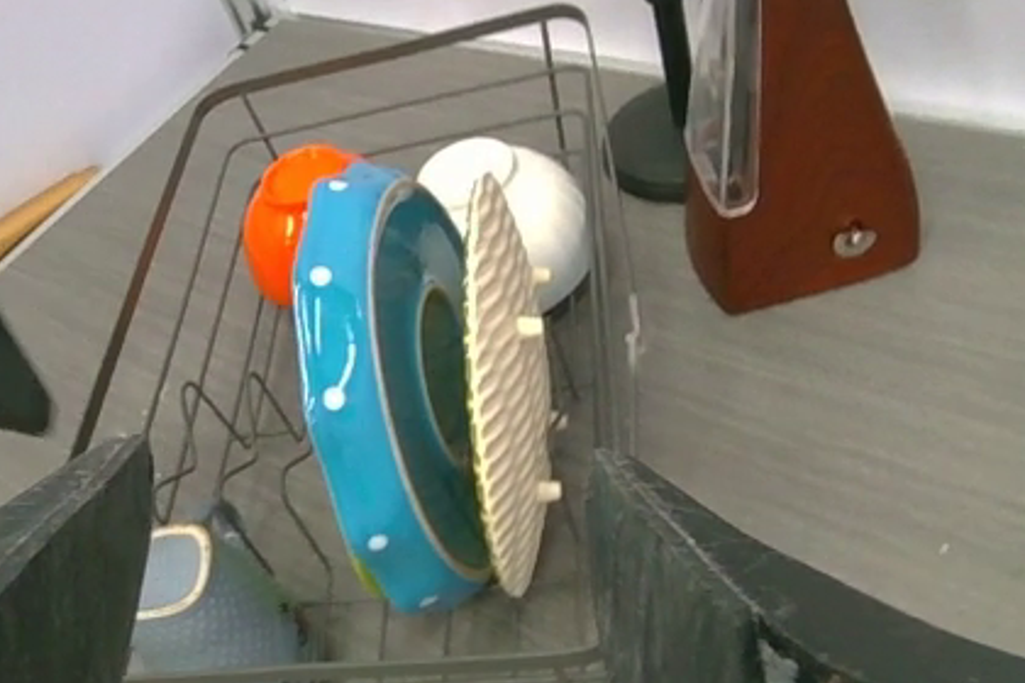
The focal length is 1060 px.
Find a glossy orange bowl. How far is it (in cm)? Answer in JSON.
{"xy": [272, 232], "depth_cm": 62.7}
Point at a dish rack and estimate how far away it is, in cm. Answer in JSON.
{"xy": [486, 662], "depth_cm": 36.5}
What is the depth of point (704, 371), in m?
0.541
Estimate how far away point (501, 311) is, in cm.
37.7
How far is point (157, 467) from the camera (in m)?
0.627
